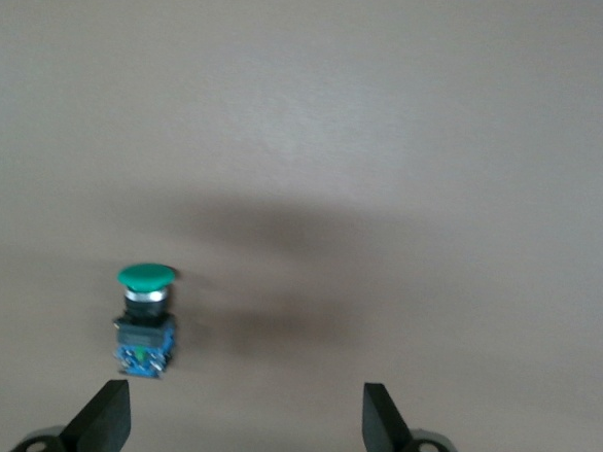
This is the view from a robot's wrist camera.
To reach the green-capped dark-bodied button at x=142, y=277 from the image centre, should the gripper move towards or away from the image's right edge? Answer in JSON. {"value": "away from"}
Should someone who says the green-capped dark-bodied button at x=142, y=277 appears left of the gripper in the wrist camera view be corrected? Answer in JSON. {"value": "no"}
